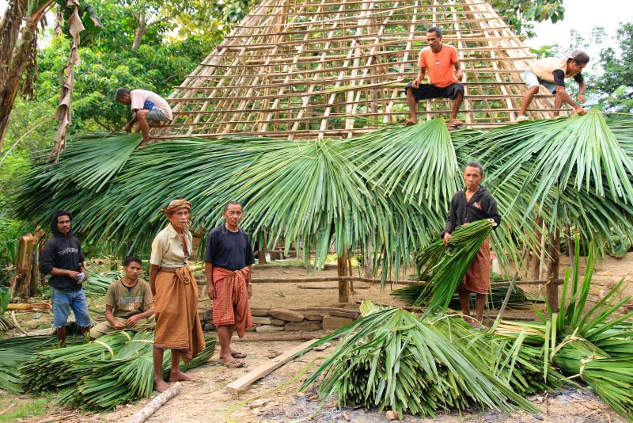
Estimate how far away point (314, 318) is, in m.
6.328
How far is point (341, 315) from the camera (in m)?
6.258
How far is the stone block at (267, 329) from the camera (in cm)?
639.1
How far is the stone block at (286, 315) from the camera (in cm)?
633.2
